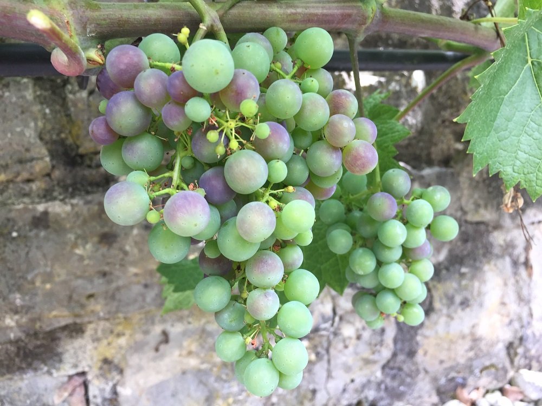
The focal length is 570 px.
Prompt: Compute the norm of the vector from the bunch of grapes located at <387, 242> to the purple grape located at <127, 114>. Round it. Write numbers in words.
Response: Twelve centimetres

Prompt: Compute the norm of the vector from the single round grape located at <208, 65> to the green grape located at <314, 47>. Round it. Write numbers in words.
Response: Five centimetres

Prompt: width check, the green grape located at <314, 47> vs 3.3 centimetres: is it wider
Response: Nope

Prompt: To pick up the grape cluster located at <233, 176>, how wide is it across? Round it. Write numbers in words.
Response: Nine centimetres

